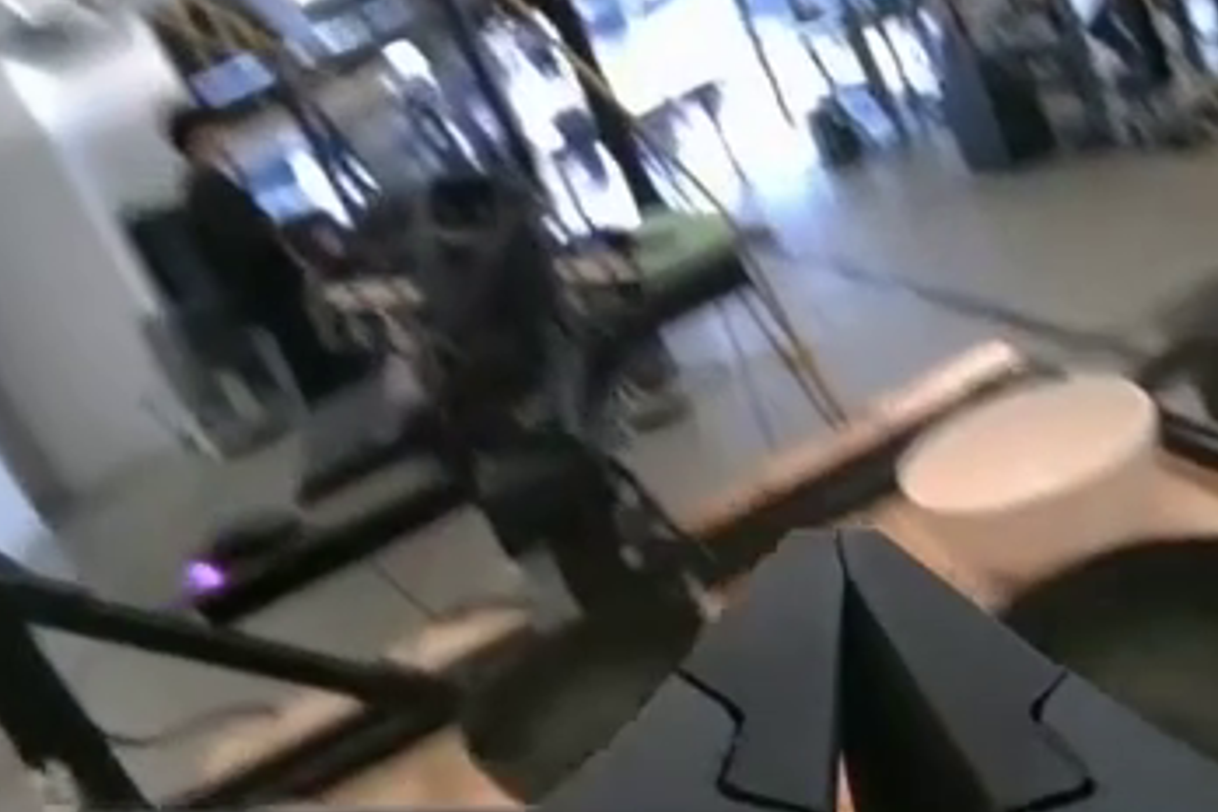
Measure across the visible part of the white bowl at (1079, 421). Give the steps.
Real size ≈ 13.4 cm
Edge pixels: (932, 527), (1156, 427)
Size in the image = √((1156 − 932)² + (527 − 427)²) = 245 px
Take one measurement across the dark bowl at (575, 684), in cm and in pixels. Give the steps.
Real size ≈ 13.1 cm
Edge pixels: (480, 768), (660, 613)
Size in the image = √((660 − 480)² + (768 − 613)²) = 238 px
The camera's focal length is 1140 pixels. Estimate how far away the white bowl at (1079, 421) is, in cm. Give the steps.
Distance = focal length × real size ÷ size in the image = 1140 × 13.4 ÷ 245 = 62.4 cm
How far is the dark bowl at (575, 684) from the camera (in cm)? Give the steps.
Distance = focal length × real size ÷ size in the image = 1140 × 13.1 ÷ 238 = 62.7 cm
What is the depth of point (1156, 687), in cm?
51.0
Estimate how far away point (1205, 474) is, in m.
0.70
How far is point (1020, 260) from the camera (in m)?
3.84
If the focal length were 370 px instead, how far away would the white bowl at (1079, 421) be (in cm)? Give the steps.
Distance = focal length × real size ÷ size in the image = 370 × 13.4 ÷ 245 = 20.2 cm
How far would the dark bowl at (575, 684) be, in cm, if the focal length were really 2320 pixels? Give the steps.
Distance = focal length × real size ÷ size in the image = 2320 × 13.1 ÷ 238 = 127.7 cm
